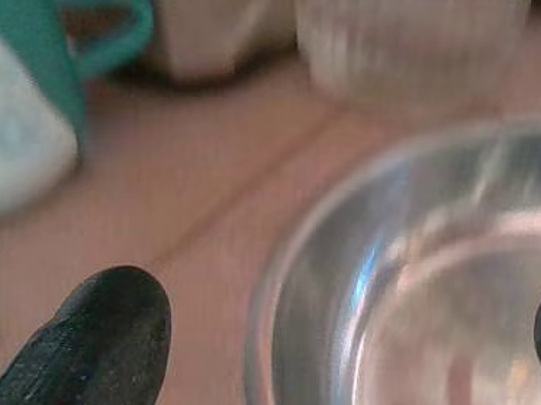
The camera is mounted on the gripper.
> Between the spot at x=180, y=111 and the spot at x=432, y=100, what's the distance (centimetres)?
10
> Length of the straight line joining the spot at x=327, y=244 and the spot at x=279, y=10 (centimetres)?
10
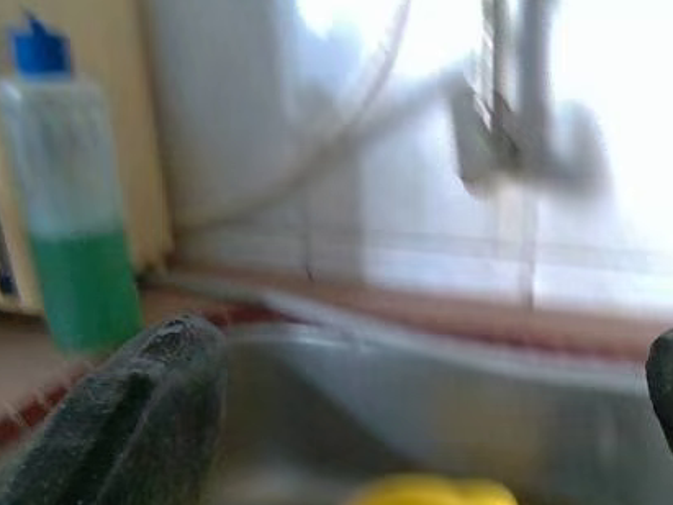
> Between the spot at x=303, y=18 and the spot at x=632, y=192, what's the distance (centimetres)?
27
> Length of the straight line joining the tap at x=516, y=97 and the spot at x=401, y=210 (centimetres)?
12
